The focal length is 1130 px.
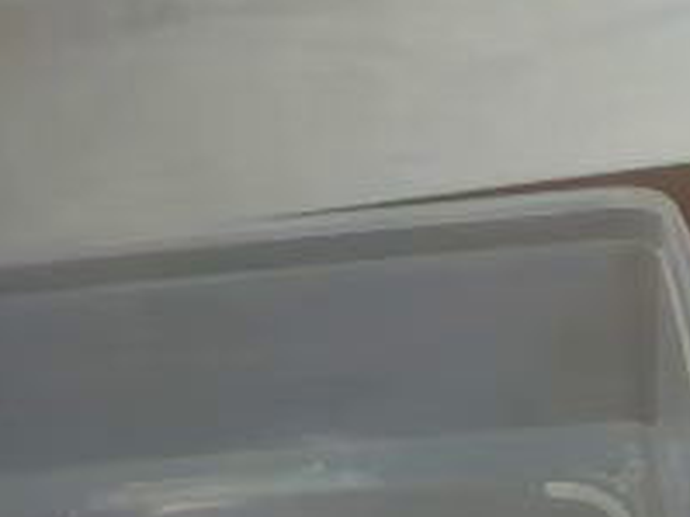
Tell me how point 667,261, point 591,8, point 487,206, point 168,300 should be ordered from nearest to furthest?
point 667,261 → point 487,206 → point 168,300 → point 591,8

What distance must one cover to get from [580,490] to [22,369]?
0.646 feet

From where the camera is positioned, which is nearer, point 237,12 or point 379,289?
point 379,289

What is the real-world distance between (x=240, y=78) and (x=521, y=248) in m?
0.302

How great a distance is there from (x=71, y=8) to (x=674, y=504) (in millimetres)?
412

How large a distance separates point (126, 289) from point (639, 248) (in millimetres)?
168

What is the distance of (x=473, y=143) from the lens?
62.1 cm

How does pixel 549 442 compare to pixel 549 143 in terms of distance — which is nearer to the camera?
pixel 549 442

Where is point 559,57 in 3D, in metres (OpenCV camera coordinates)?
(0.115, -0.106, 0.595)

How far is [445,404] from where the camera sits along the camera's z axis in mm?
391

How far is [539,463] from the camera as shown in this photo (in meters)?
0.385

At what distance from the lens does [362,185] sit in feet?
2.089

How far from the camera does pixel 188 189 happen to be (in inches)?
25.46

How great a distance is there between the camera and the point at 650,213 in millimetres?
327

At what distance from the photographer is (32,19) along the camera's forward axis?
0.611 metres

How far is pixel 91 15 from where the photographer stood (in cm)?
60.7

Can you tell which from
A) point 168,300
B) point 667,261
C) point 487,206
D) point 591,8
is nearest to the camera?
point 667,261

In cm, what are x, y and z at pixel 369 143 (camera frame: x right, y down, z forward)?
(1.5, -6.2, 62.6)

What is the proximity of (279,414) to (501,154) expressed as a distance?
26.8 cm

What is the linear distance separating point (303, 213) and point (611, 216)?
1.076ft

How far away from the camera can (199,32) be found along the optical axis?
1.991ft

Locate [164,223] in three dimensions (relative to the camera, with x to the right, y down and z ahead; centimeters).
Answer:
(-9.9, -1.8, 65.6)

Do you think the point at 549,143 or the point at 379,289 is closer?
the point at 379,289
